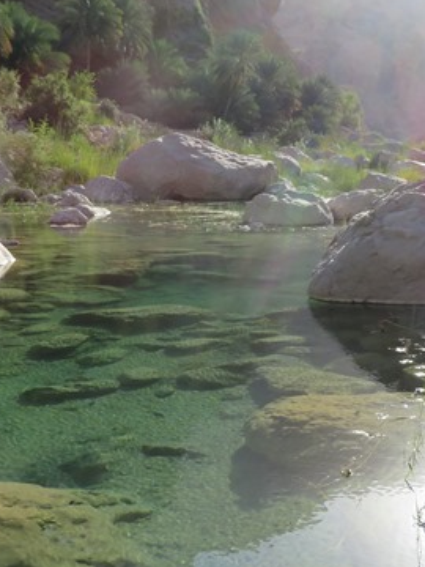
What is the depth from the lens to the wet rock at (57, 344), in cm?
448.0
